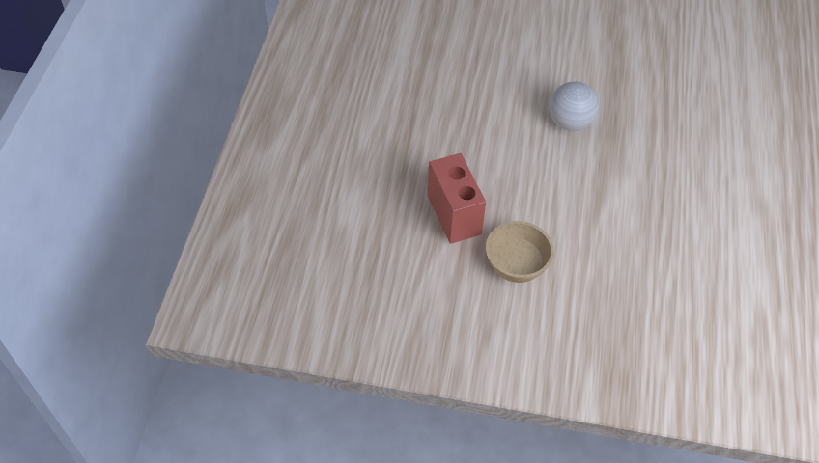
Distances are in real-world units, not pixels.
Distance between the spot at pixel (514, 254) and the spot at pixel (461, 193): 10.1 centimetres
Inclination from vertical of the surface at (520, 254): 90°
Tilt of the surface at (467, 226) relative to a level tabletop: 90°
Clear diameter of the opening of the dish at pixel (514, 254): 7.5 centimetres
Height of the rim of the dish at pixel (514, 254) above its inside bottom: 2.3 centimetres
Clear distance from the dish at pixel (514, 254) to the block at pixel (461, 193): 1.6 centimetres
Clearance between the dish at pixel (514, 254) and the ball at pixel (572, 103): 16.9 centimetres
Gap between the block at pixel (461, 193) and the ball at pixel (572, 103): 16.1 centimetres
